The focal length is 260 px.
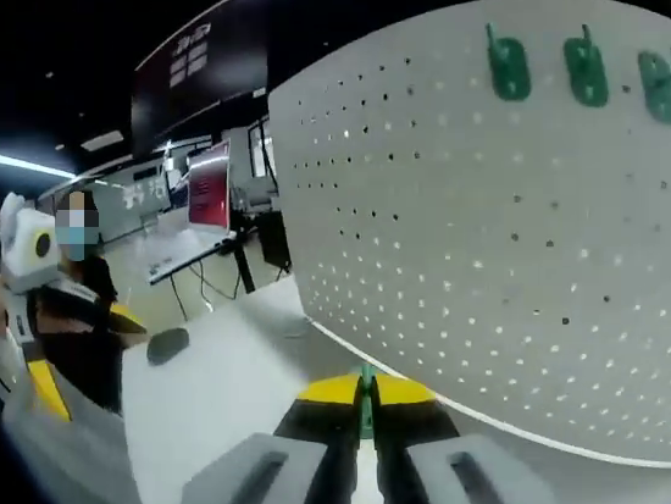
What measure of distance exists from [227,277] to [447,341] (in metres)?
2.863

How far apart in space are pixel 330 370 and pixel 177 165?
20.440 feet

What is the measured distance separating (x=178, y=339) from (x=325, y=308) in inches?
11.55

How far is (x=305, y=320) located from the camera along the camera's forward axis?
0.447 meters

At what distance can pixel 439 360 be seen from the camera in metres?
0.229

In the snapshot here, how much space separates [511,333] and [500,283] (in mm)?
44

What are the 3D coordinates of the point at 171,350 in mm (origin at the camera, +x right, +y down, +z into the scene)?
(-303, 176, 375)

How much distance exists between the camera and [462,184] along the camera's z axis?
158 millimetres

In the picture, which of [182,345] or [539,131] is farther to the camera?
[182,345]

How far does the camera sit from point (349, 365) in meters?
0.330

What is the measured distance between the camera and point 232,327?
17.74 inches

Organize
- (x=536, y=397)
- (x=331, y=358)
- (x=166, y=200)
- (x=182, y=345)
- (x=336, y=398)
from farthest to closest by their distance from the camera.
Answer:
(x=166, y=200) → (x=182, y=345) → (x=331, y=358) → (x=536, y=397) → (x=336, y=398)

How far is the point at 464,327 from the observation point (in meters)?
0.194

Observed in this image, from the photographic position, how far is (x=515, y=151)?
12.1 cm

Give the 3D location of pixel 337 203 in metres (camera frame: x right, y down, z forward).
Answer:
(0.002, -0.052, 0.273)

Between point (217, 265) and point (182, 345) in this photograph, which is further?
point (217, 265)

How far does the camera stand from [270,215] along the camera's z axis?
2.646 metres

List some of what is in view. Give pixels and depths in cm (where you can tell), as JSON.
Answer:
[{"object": "white pegboard", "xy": [506, 259], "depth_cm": 14.9}, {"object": "thin green hook", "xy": [370, 400]}]
